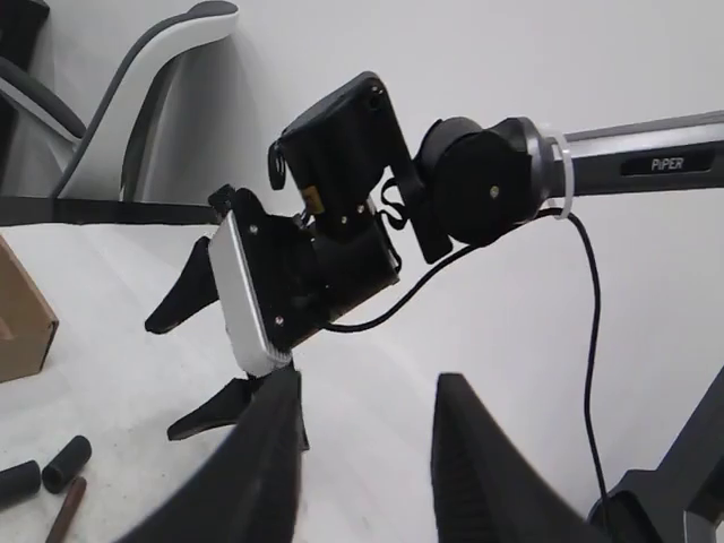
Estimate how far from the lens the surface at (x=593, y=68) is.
0.562 meters
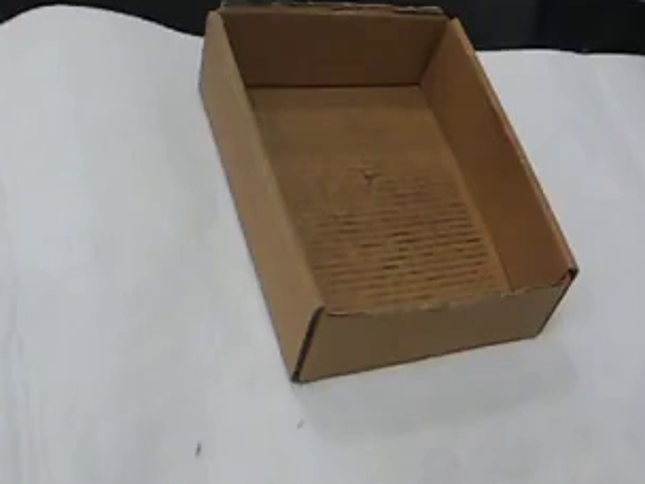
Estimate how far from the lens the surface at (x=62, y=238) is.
0.398 meters
